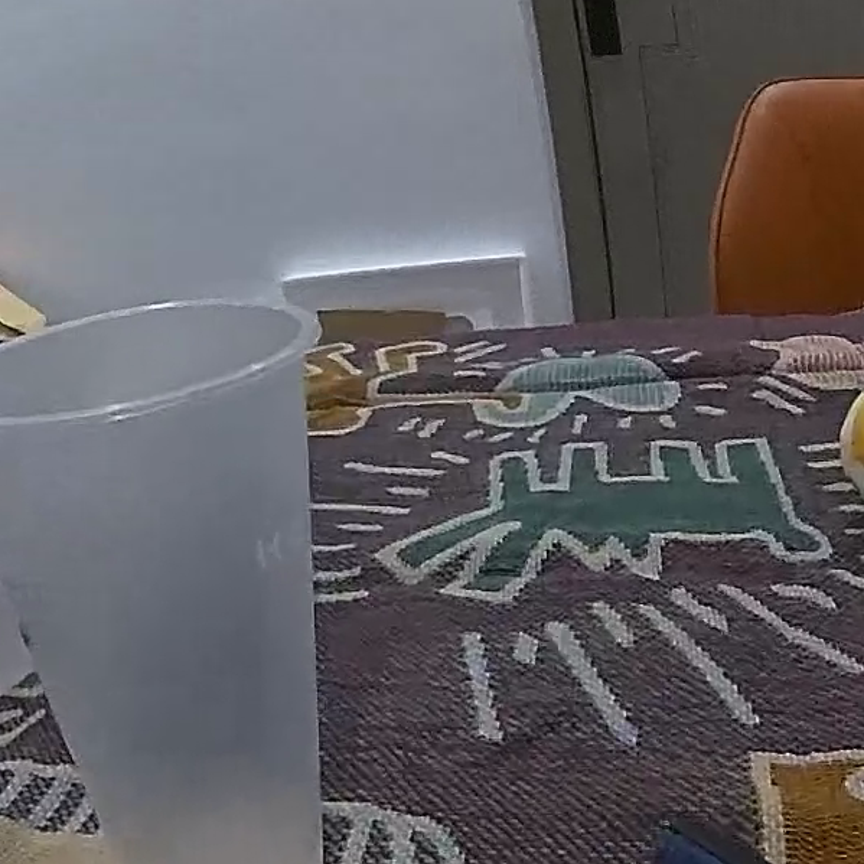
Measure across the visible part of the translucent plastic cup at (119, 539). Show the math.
Actual size ~ 13.6 cm
Edges: (117, 314), (122, 862)
Apparent size = sqrt((122 - 117)**2 + (862 - 314)**2) = 548 px
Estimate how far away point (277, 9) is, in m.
1.723
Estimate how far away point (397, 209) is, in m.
1.843
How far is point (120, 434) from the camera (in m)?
0.192
